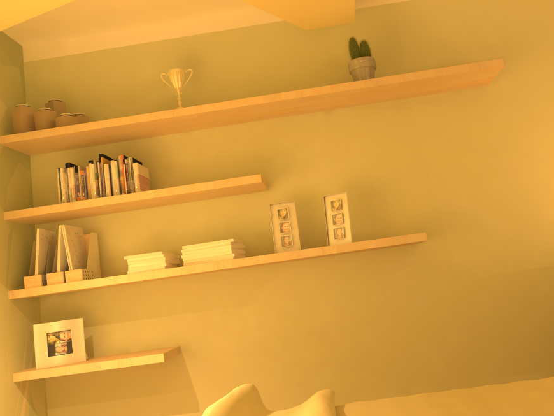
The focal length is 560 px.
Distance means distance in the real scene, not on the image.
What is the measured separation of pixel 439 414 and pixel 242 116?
1.94 meters

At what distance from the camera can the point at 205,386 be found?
3017mm

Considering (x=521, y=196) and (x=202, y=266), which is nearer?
(x=202, y=266)

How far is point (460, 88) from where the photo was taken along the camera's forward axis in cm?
303

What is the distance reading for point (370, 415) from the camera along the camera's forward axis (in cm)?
163

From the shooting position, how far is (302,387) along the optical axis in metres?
2.97

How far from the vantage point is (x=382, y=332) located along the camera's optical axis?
2960 millimetres

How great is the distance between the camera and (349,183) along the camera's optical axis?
121 inches

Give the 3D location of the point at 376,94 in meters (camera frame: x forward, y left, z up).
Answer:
(2.95, -0.53, 0.60)

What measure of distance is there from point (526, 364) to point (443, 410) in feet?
5.09

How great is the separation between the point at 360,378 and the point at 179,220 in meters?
1.28

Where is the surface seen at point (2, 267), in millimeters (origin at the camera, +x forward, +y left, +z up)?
(2850, 1357, -296)

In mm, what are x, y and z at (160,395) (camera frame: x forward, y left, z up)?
(3033, 613, -993)

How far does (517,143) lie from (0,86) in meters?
2.79

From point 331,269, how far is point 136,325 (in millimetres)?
1094

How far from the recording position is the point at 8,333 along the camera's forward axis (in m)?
2.83

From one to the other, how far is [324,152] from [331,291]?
29.7 inches

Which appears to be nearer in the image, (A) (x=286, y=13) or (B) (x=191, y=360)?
(A) (x=286, y=13)

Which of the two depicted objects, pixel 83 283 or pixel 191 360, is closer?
pixel 83 283

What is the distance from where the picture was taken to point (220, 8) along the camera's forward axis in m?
3.19

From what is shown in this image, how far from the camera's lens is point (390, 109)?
3.09 metres
